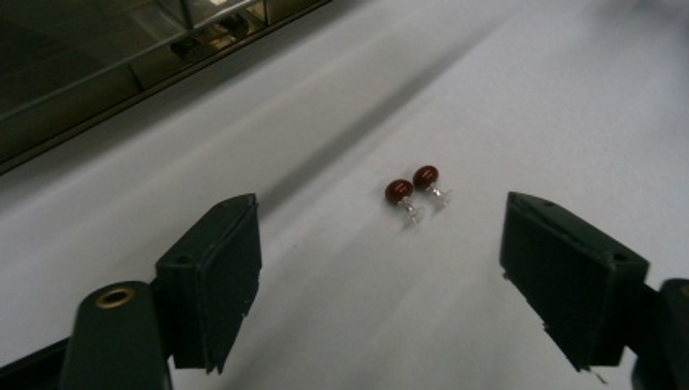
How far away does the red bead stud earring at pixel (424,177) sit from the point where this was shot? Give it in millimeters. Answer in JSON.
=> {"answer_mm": 145}
